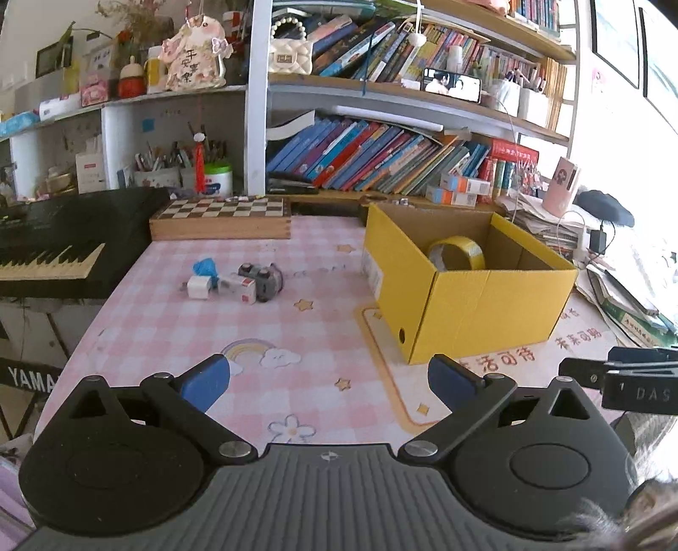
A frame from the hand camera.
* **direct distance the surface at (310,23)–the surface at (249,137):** 31 cm
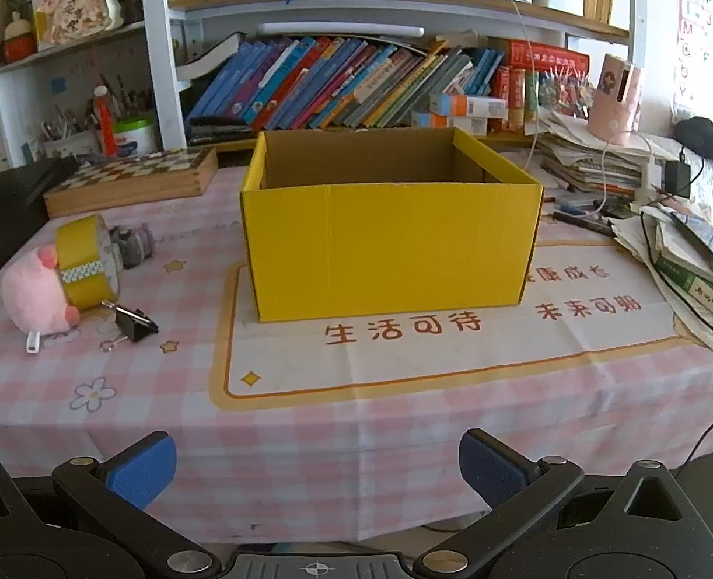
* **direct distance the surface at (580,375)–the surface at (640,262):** 27 cm
